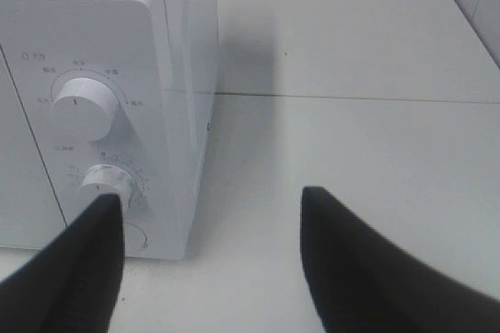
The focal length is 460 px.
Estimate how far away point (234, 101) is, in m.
0.574
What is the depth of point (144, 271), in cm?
39.3
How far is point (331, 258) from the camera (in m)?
0.097
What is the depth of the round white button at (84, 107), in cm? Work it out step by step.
Physical size ≈ 3.8 cm
Endpoints: (71, 136), (97, 81)
Size in the image = √((97 - 71)² + (136 - 81)²) = 61 px
Distance = focal length · physical size / size in the image = 460 · 3.8 / 61 = 28.7 cm
